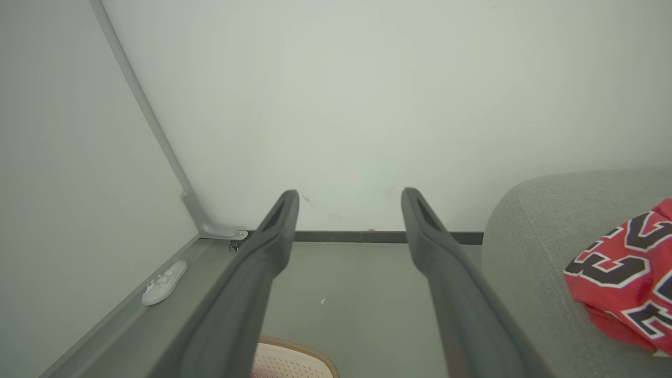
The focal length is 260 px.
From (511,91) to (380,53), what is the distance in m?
0.28

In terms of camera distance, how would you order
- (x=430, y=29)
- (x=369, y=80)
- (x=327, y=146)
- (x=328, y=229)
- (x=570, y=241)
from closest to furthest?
1. (x=570, y=241)
2. (x=430, y=29)
3. (x=369, y=80)
4. (x=327, y=146)
5. (x=328, y=229)

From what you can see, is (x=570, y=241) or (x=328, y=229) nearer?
(x=570, y=241)

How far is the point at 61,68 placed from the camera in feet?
2.01

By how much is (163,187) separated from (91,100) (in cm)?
31.0

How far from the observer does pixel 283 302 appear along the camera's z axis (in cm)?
71.6

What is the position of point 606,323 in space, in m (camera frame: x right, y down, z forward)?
(0.201, 0.101, 0.182)

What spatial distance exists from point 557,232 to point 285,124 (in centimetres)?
62.0

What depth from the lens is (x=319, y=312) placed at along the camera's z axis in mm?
668

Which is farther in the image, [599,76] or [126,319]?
[126,319]

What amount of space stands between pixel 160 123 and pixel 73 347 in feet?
2.15

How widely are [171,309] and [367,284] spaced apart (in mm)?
599

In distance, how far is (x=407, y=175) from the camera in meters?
0.70

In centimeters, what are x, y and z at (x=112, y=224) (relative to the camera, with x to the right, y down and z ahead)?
(-62.6, 10.5, 71.2)

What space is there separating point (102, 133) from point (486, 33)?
969 millimetres

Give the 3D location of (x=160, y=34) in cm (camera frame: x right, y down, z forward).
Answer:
(-47.1, -41.1, 68.2)

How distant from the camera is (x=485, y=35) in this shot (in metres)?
0.49

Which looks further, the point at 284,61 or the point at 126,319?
the point at 126,319

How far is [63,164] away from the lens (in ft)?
2.02

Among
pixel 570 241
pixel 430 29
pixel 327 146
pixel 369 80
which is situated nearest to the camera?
pixel 570 241

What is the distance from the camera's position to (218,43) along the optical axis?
65.2 cm

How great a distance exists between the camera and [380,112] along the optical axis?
0.63 metres

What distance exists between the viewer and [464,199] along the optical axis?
69.2 cm
